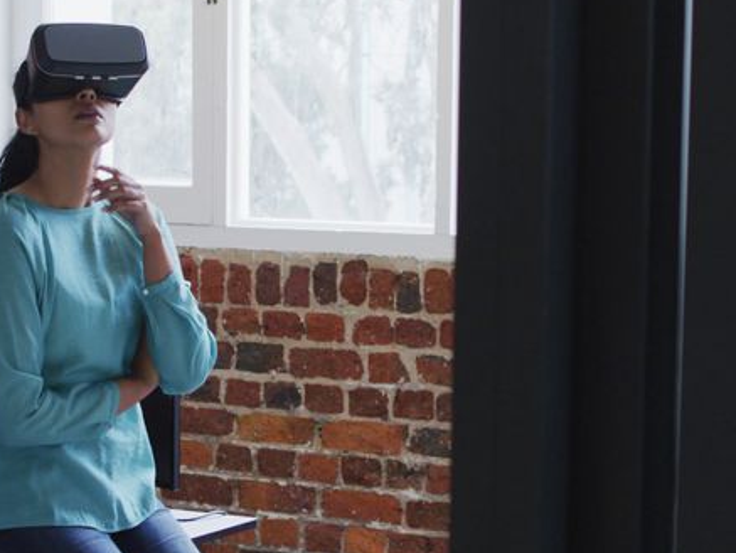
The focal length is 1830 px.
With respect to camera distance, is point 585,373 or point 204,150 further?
point 204,150

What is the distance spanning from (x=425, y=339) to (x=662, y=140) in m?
2.92

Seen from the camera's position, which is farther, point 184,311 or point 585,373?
point 184,311

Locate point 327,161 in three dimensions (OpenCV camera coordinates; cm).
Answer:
(-9, -27, 427)

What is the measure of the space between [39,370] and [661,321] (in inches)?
68.7

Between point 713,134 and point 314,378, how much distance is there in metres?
3.16

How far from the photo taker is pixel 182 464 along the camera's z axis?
14.4ft

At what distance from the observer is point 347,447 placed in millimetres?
4177

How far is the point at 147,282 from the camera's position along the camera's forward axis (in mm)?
2943

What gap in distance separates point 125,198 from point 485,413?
6.12ft

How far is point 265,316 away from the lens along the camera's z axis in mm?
4248

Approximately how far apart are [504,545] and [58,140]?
1.89 metres

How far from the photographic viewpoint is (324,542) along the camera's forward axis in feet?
13.9

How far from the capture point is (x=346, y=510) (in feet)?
13.8

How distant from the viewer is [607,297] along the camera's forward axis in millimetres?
1176

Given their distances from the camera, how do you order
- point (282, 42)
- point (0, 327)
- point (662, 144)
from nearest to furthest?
point (662, 144)
point (0, 327)
point (282, 42)

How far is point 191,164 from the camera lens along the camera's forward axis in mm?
4406

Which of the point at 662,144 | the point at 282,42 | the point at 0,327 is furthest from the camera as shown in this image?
the point at 282,42

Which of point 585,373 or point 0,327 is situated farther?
point 0,327

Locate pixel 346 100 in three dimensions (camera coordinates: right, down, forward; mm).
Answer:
(-50, -407, 4241)

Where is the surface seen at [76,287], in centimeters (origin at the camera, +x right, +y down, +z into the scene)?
(-45, 2, 284)

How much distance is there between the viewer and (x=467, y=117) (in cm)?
117

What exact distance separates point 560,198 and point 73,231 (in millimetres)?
1842
